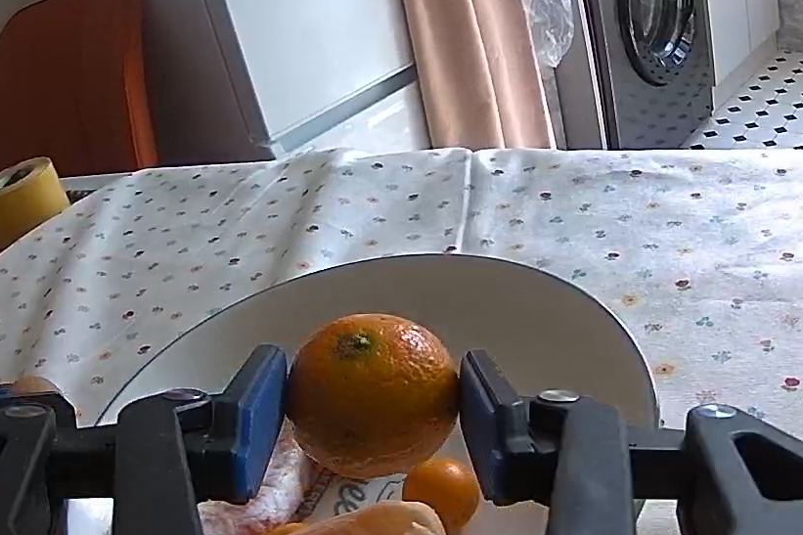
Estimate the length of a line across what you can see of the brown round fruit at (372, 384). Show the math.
Actual size: about 3.0 cm
Edge pixels: (372, 314), (372, 476)
Apparent size = 476 - 314 = 162 px
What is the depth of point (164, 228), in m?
0.511
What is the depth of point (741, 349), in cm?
26.3
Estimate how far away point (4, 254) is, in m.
0.509
